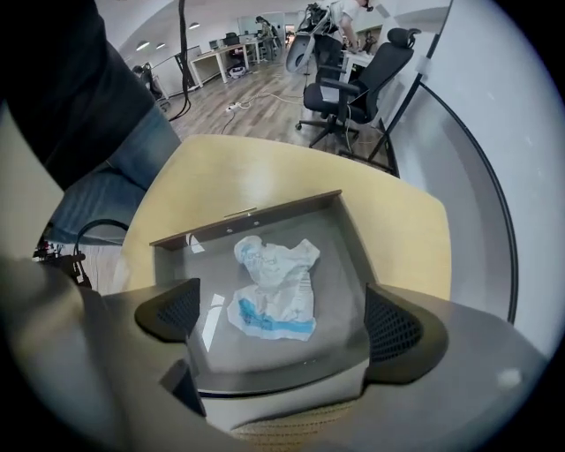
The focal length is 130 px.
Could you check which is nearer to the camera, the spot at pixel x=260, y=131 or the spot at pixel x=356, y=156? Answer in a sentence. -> Measured from the camera, the closer of the spot at pixel x=260, y=131 and the spot at pixel x=356, y=156 is the spot at pixel x=356, y=156.
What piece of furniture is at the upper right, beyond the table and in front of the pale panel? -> It's a black office chair with armrests and a headrest.
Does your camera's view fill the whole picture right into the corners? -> No, the wide-angle view is rounded, leaving the corners black.
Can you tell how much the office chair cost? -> No, I can't tell its price from a photo.
